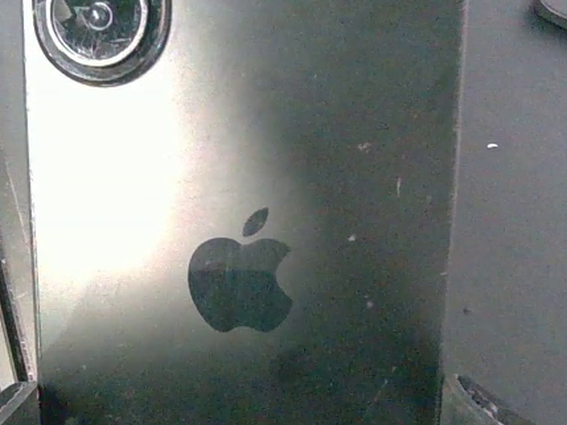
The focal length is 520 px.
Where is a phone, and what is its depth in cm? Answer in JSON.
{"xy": [242, 74], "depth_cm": 8.3}
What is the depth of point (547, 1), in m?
0.311
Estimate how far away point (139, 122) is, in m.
0.084
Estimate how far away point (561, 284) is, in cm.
25.6
